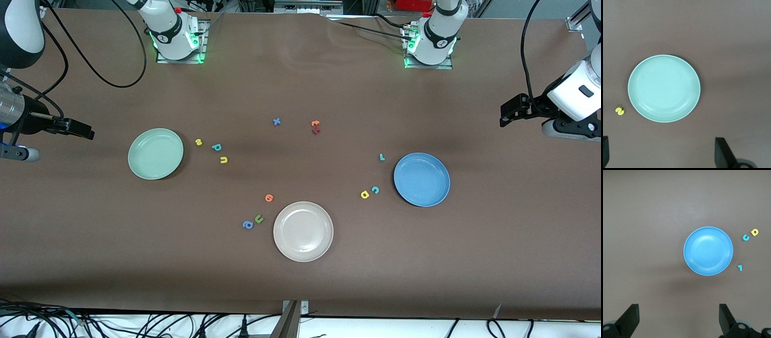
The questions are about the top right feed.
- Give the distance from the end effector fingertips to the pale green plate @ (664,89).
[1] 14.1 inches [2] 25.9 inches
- 1
